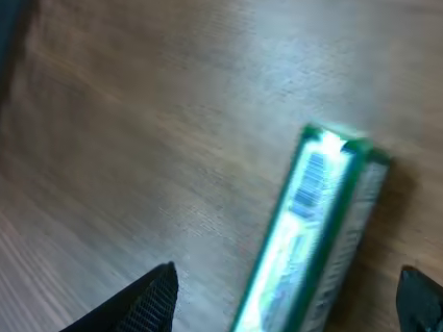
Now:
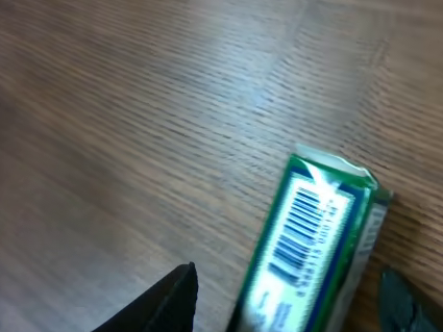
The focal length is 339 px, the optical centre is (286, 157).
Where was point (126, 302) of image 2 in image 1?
[181, 246]
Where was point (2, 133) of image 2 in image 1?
[78, 114]
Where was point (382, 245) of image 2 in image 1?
[383, 197]
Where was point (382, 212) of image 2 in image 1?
[382, 170]
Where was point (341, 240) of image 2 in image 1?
[343, 191]
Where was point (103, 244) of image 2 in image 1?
[161, 201]
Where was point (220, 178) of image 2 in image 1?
[252, 147]
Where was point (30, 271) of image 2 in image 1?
[106, 223]
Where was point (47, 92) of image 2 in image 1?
[111, 79]
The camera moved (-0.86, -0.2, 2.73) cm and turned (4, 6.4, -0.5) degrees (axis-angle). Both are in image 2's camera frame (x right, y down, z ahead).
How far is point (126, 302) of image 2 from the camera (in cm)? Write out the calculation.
In image 1: (181, 246)
Lens distortion: small
Corrected for the turn = (181, 246) rotated by (-4, -6.4, 0.5) degrees = (134, 275)
Disparity in y = 275 - 302 = -27 px
Pixels from centre = 275 - 157 = 118 px
Depth = (focal length * move down - pixels from centre * move ahead) / disparity = (339 * (-0.2) - 118 * 2.73) / (-27) = (-67.8 - 322.14) / (-27) = -389.94 / (-27) = 14.4 cm
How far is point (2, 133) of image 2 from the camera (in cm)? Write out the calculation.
In image 1: (78, 114)
Lens distortion: small
Corrected for the turn = (78, 114) rotated by (-4, -6.4, 0.5) degrees = (24, 133)
Disparity in x = 24 - 2 = 22 px
Pixels from centre = 24 - 286 = -262 px
Depth = (focal length * move right - pixels from centre * move ahead) / disparity = (339 * (-0.86) - (-262) * 2.73) / 22 = (-291.54 - (-715.26)) / 22 = 423.72 / 22 = 19.3 cm
